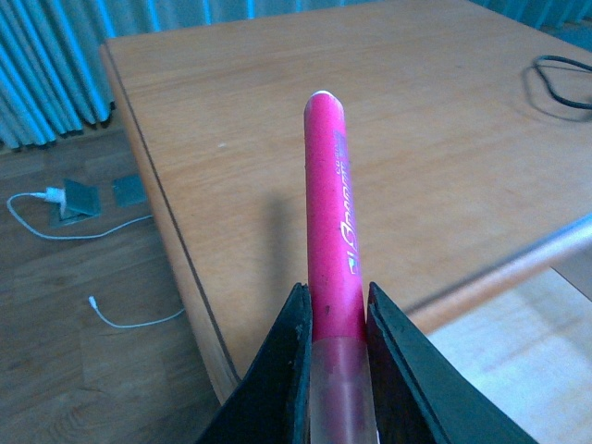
farther one between pixel 390,154 and pixel 306,300: pixel 390,154
measured depth of pixel 528,155: 0.266 m
spatial distance the short bright pink marker at 331,231 to pixel 141,146: 0.197 m
sensor-to-short bright pink marker at 331,231 distance: 0.110 m
camera proximity pixel 177,91 vs pixel 403,151: pixel 403,151
